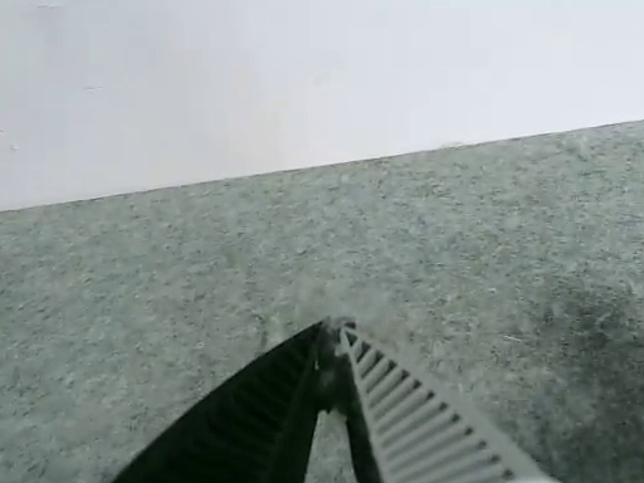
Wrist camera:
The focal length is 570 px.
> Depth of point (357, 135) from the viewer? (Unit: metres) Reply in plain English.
The distance between the lens and point (357, 135) is 0.452 metres.
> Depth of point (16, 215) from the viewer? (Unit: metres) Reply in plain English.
The distance between the lens and point (16, 215) is 0.476 metres.
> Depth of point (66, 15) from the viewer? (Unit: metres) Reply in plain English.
The distance between the lens and point (66, 15) is 0.419 metres.
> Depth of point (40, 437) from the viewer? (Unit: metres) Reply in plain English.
The distance between the lens and point (40, 437) is 0.273 metres.
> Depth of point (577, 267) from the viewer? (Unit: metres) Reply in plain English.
The distance between the lens and point (577, 267) is 0.297 metres.
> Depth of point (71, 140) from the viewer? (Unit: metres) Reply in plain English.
The distance between the lens and point (71, 140) is 0.476 metres.
